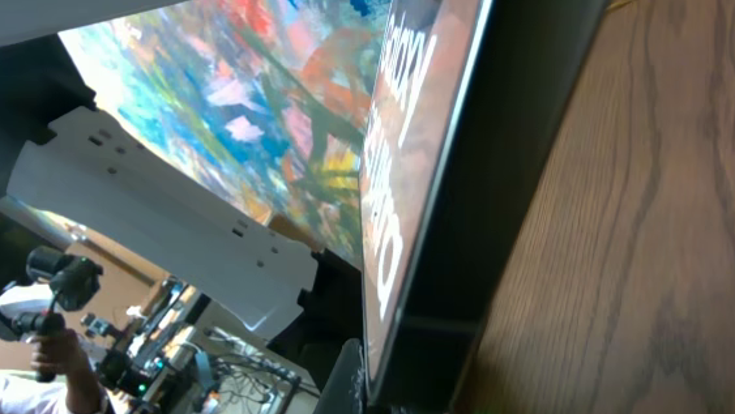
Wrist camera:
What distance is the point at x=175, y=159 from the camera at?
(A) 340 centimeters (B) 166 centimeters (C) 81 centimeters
(B)
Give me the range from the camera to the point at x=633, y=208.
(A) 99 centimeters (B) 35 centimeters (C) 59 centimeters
(B)
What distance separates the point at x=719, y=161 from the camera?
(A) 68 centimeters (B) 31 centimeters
(B)
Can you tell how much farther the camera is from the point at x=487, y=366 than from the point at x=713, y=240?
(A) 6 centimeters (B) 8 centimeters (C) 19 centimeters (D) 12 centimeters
(B)
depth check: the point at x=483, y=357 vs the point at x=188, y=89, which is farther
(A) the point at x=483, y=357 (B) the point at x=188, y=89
(B)
